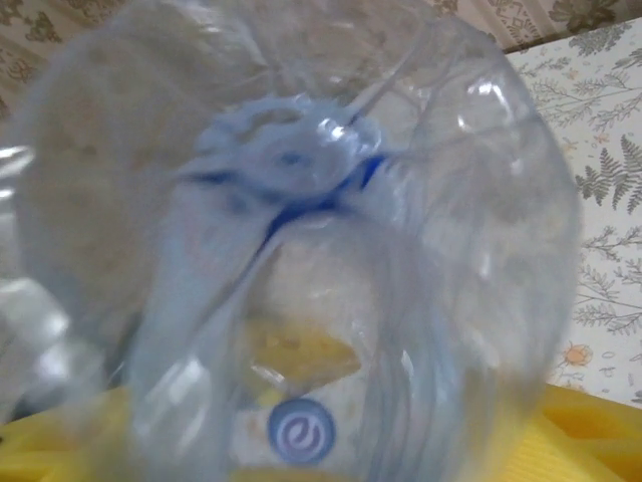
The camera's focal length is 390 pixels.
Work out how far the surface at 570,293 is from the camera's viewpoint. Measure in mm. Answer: About 345 millimeters.
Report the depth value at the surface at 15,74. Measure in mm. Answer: About 570 millimeters.
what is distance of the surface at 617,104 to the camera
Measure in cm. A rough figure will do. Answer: About 38 centimeters.
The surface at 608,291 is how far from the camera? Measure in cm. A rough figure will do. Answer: About 32 centimeters.
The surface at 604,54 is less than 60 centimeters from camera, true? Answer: Yes.
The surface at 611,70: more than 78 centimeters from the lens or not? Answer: No.
